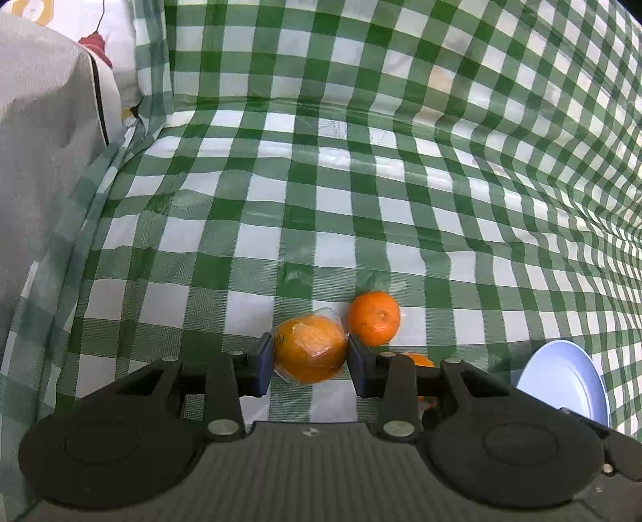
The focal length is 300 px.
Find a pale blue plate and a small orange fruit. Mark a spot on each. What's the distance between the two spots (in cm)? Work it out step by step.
Pale blue plate: at (558, 370), depth ~ 21.6 cm
Small orange fruit: at (373, 318), depth ~ 19.6 cm
Difference in the image plane ~ 22.5 cm
Depth difference = 21.6 - 19.6 = 2.0 cm
Straight-line distance = sqrt(difference in the image plane**2 + depth difference**2) = sqrt(22.5**2 + 2.0**2) = 22.6 cm
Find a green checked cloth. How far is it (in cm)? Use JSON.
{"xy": [446, 156], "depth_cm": 34.0}
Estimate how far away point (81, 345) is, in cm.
16.2
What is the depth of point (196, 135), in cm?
28.7
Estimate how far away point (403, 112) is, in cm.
33.4
